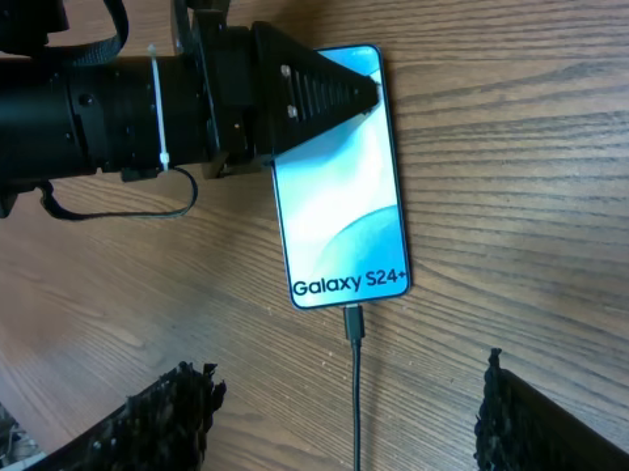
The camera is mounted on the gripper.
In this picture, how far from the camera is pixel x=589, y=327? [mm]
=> Approx. 205 millimetres
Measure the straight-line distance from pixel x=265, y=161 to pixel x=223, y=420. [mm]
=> Approx. 266 millimetres
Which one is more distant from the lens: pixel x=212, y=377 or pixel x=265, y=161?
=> Pixel x=212, y=377
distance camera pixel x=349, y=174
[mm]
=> Approx. 267 millimetres
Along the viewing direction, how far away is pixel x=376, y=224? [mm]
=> Approx. 265 millimetres
